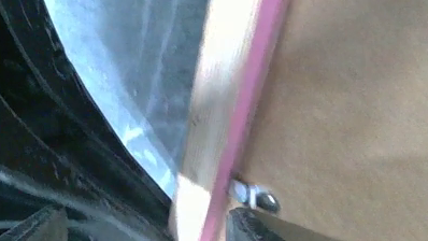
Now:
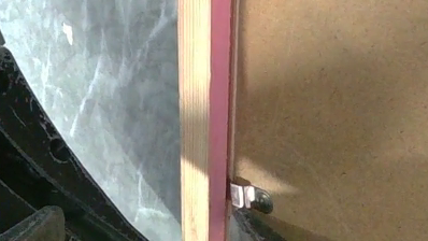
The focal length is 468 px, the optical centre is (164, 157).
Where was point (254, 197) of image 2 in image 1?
moved
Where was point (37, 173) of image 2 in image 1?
moved
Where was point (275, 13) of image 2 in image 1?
out of view
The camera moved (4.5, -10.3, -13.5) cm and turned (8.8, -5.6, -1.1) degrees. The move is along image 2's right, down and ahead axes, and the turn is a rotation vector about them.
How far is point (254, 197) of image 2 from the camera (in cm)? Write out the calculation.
Same point in image 1: it moved, so can't triangulate
Depth ~ 14.5 cm
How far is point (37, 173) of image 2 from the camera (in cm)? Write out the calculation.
Same point in image 1: it moved, so can't triangulate
Depth ~ 15.9 cm
